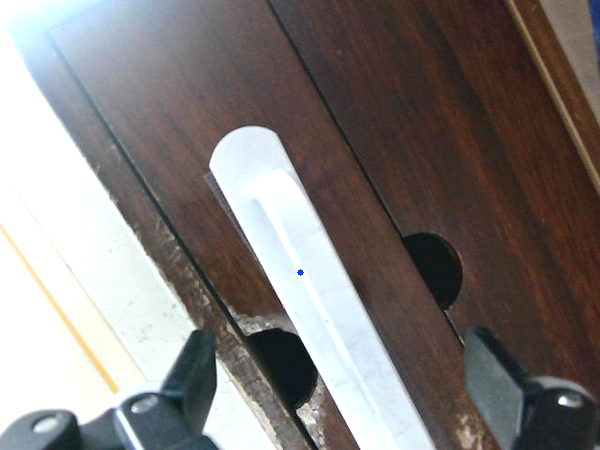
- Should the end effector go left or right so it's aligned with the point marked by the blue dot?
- With respect to the fingers, the point marked by the blue dot is located on the left.
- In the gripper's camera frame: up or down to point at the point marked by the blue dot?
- In image space, the end effector points at the point marked by the blue dot after moving up.
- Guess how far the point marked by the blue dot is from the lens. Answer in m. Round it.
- The depth of the point marked by the blue dot is 0.15 metres.
